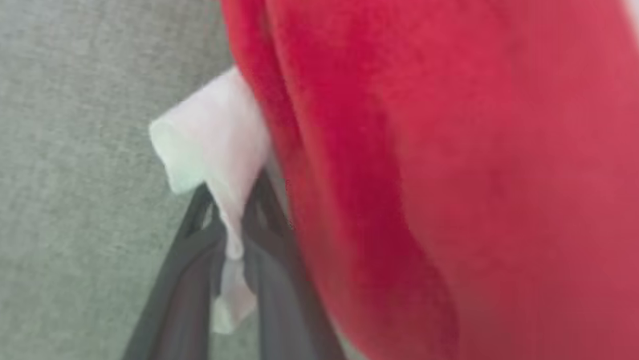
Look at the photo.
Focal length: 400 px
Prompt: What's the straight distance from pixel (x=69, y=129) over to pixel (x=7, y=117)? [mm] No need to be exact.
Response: Straight line: 20 mm.

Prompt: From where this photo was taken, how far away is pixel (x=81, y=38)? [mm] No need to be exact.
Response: 99 mm, roughly.

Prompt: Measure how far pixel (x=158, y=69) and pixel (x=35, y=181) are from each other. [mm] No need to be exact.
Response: Straight line: 50 mm.

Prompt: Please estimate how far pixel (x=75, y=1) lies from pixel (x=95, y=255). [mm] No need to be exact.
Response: Approximately 74 mm.

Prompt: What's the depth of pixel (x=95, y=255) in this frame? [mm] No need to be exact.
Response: The camera is 108 mm from pixel (x=95, y=255).

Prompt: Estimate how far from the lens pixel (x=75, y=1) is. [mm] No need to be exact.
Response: Somewhere near 98 mm.

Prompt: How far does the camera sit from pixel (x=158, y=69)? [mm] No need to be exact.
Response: 102 mm, roughly.

